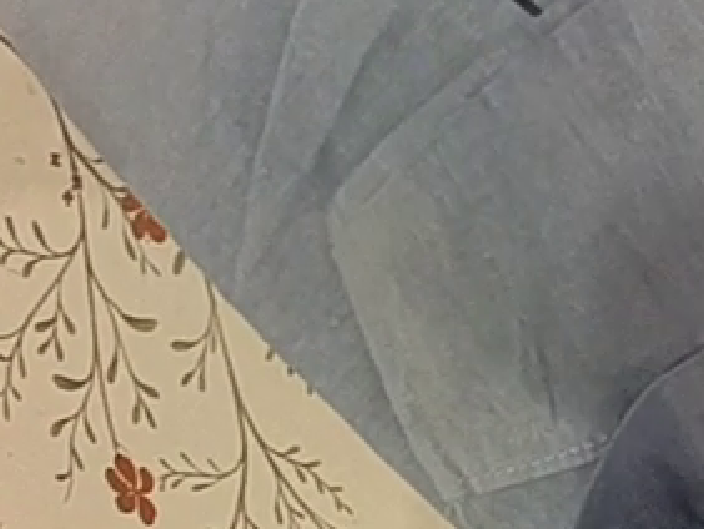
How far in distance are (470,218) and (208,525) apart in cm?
10.7

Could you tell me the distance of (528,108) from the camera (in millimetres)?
150

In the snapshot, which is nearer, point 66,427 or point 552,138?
point 552,138

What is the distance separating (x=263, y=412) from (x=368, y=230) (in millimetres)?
54

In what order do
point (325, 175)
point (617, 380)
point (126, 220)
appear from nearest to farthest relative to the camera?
1. point (617, 380)
2. point (325, 175)
3. point (126, 220)

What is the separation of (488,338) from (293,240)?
46 mm

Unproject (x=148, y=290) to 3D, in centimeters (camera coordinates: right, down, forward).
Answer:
(-5.0, 0.7, 20.5)

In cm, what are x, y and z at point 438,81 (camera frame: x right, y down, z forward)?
(1.6, -3.5, 15.9)

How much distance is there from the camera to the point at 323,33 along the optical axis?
17.1cm

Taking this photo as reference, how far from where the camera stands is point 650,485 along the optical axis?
134 millimetres

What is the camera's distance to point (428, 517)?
181mm

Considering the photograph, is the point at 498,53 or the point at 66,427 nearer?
the point at 498,53

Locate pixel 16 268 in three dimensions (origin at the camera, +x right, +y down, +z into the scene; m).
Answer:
(-0.093, 0.002, 0.224)

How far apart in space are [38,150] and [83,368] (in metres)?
0.058

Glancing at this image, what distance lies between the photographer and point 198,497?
0.681 feet

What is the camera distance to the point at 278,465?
195 millimetres

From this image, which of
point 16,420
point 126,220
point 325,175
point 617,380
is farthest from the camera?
point 16,420

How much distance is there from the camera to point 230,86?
182 mm

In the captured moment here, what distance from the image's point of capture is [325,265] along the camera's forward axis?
17.5 cm

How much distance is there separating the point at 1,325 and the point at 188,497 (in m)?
0.074

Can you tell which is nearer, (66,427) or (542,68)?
(542,68)

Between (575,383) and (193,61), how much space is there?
10.8 centimetres

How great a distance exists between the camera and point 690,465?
0.132m
